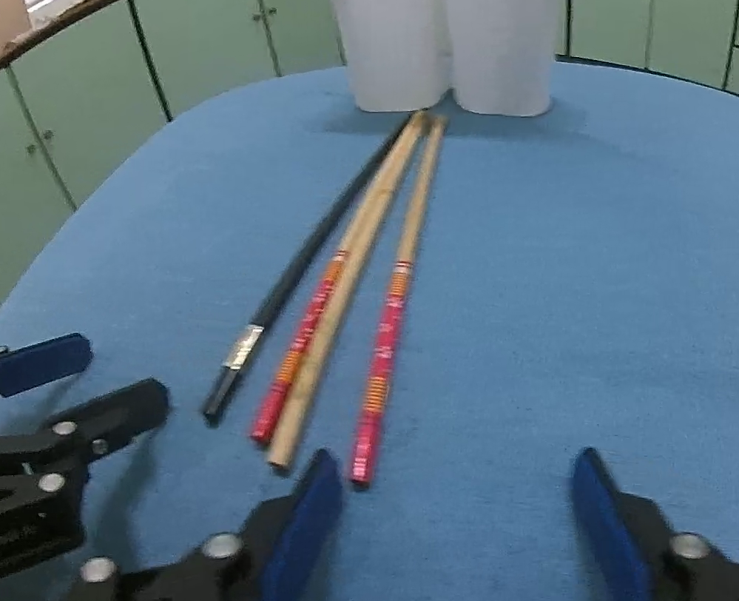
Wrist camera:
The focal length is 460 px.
How far apart, point to point, are the black chopstick located at (295, 272) and the spot at (312, 125)? Answer in a sentence.
It comes to 16.8 cm.
Depth estimate for the spot at (504, 338), please. Tell me briefly.
14.8 cm.
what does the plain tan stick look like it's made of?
it looks like wood or bamboo.
Between the spot at (177, 391) and the spot at (577, 351), how far is it? Tell me briefly.
Just about 14.8 cm.
Depth estimate for the black chopstick located at (295, 272), please. Tell me briefly.
Approximately 19.0 cm.
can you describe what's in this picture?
four chopsticks lie on a blue surface in front of two white cup-like objects, with robot gripper fingers at the bottom and left and green cabinets in the background.
